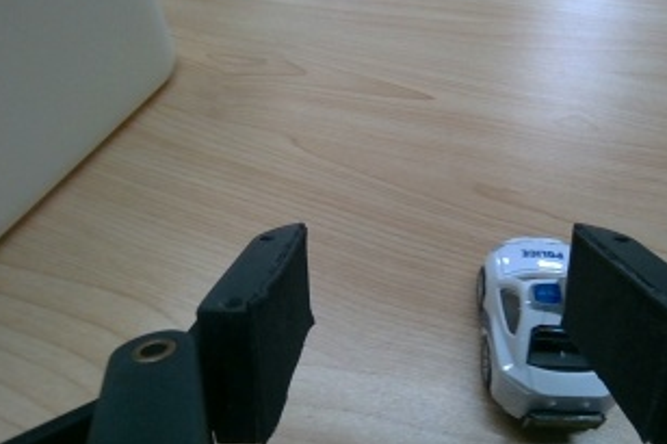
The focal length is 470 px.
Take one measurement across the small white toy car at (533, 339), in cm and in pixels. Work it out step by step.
Physical size ≈ 6.3 cm
Edge pixels: (505, 241), (559, 428)
Apparent size = √((559 − 505)² + (428 − 241)²) = 195 px
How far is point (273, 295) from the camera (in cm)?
7.7
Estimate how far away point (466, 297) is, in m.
0.176
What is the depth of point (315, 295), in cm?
17.7
